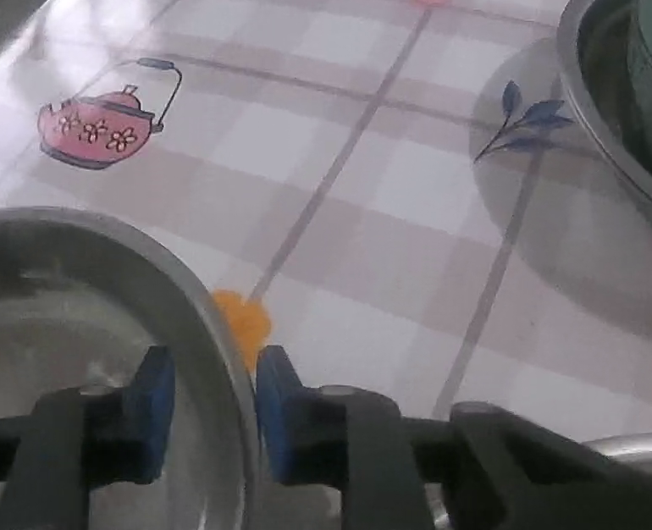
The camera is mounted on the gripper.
[request] Could you estimate how far the point at <223, 101> is from the camera?
[reply] 11.1 inches
[request] I'm checking: the point at <218, 150> further than 20 inches from the camera?
[reply] no
[request] Quick one: the point at <74, 367> or the point at <382, 261>, which is farther out from the camera?
[reply] the point at <382, 261>
[request] Based on this photo, what's the distance between the point at <382, 261> and the point at <223, 101>?
[reply] 4.6 inches
[request] Let me know whether the point at <271, 130> is farther from the camera than 18 inches.
[reply] no
